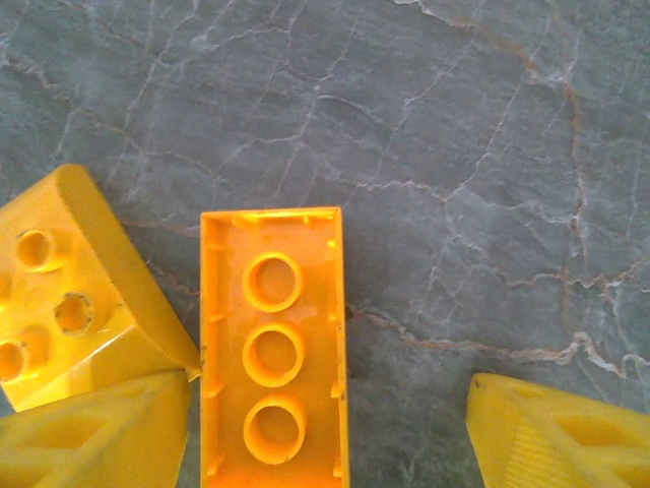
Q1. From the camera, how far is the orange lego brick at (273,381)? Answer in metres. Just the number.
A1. 0.085

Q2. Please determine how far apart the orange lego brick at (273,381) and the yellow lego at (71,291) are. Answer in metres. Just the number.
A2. 0.047

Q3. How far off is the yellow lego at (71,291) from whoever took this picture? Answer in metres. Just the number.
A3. 0.083

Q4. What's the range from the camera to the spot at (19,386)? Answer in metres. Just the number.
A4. 0.082

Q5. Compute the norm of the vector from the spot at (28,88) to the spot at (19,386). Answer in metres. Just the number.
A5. 0.081

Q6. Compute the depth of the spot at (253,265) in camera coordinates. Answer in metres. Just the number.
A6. 0.088

